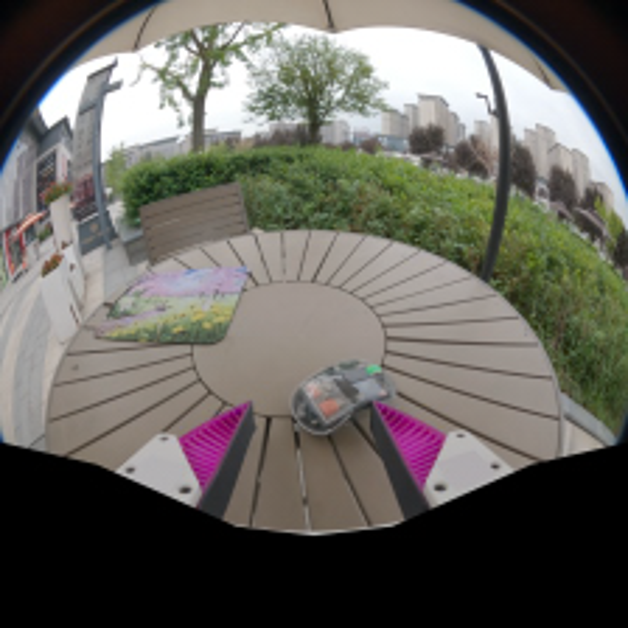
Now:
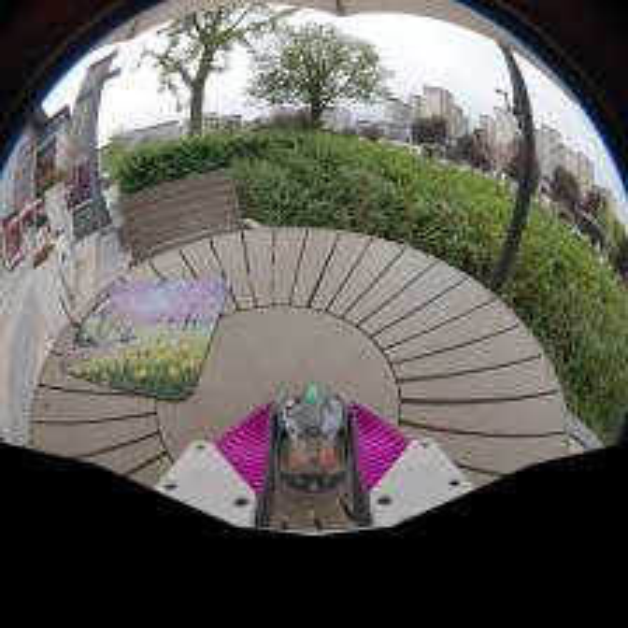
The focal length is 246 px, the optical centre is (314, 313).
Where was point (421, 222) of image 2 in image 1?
[417, 228]
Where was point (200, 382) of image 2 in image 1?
[229, 330]
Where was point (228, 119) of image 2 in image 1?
[228, 135]
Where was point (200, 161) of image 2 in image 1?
[204, 177]
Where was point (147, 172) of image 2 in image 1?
[152, 187]
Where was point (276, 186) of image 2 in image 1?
[278, 200]
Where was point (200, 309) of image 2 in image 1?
[226, 286]
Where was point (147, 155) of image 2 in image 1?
[152, 171]
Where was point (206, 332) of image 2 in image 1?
[232, 299]
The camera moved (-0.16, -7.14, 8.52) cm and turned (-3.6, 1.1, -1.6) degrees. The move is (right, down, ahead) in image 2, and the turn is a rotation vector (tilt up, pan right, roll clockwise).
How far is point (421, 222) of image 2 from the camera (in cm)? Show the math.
Match in image 1: (417, 228)
Lens distortion: too large to triangulate
Depth by eye ~ 148.2 cm
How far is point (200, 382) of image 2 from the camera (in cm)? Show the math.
Match in image 1: (229, 330)
Lens distortion: too large to triangulate
Depth by eye ~ 22.9 cm
